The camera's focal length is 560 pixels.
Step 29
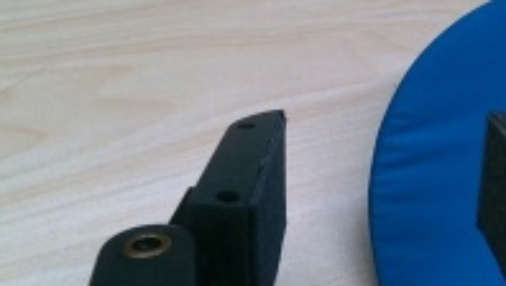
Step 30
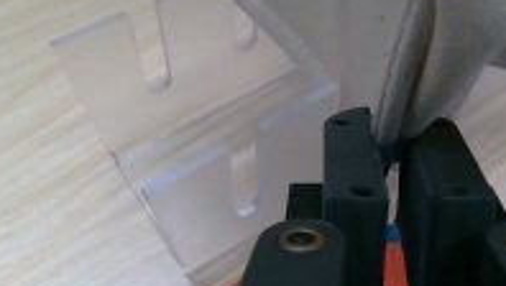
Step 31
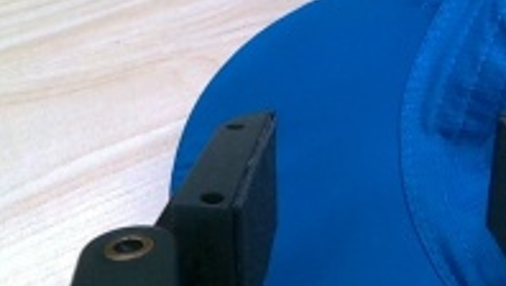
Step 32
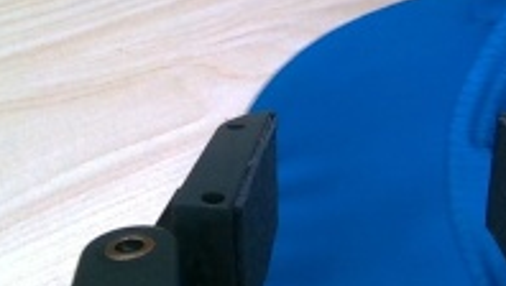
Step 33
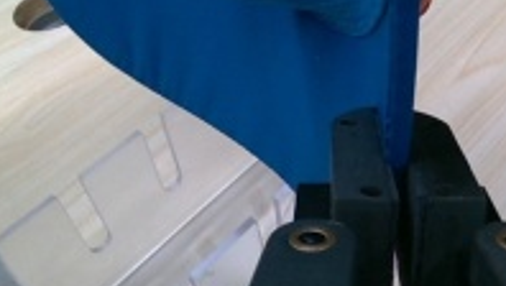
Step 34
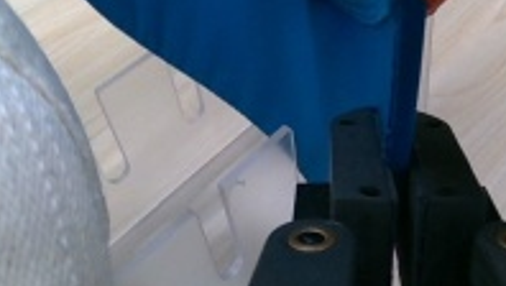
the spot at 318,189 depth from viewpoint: 0.097 m
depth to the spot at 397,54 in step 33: 0.089 m
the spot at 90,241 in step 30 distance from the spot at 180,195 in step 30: 0.076 m
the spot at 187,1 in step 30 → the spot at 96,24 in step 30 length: 0.032 m
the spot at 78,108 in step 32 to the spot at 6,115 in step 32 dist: 0.024 m
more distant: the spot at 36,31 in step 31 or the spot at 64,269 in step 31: the spot at 36,31 in step 31
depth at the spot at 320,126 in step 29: 0.190 m
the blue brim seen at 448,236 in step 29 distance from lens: 0.152 m
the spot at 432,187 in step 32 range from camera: 0.170 m
